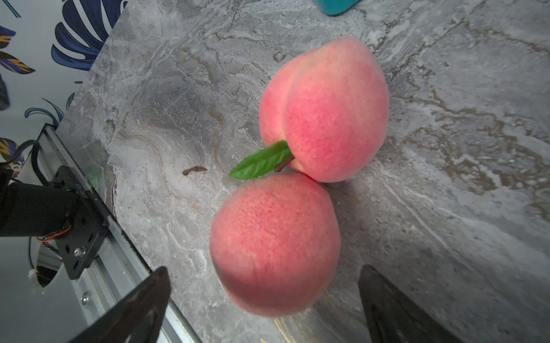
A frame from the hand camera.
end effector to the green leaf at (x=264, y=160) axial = 43 millimetres
